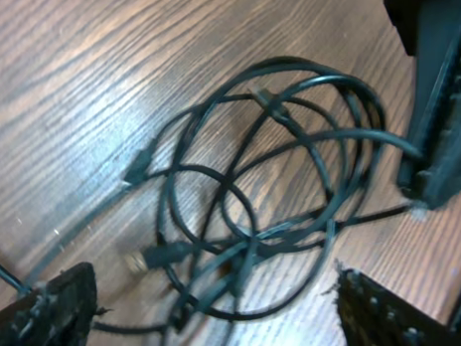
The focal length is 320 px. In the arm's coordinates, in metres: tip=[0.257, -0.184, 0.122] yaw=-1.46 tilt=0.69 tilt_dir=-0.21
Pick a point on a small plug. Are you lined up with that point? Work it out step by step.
Small plug: at (159, 256)
Spot straight below the gripper: (170, 251)
Gap right in the picture ~ -0.008 m
Gap up in the picture ~ -0.003 m
Picture right, in the arm's axes = (cos(yaw), sin(yaw)) = (cos(-1.46), sin(-1.46)) = (0.111, -0.994)
Picture up, in the arm's axes = (-sin(yaw), cos(yaw)) = (0.994, 0.111)
Move = gap right * picture right + gap up * picture up = -0.008 * (0.111, -0.994) + (-0.003) * (0.994, 0.111) = (-0.004, 0.008) m
Goal = tip + move = (0.257, -0.184) + (-0.004, 0.008) = (0.253, -0.176) m
Distance to move = sqrt((-0.004)**2 + 0.008**2) = 0.009 m
Lined up (within 0.02 m)? 0.009 < 0.02, so yes
